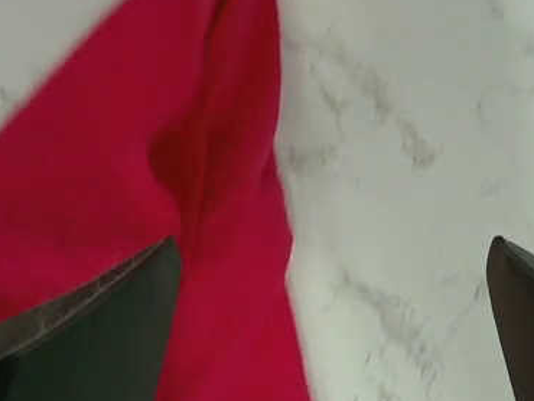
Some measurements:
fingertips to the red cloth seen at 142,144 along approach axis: 8.1 cm
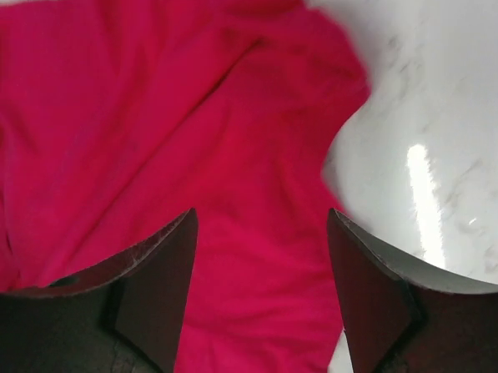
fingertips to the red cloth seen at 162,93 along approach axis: 16.6 cm
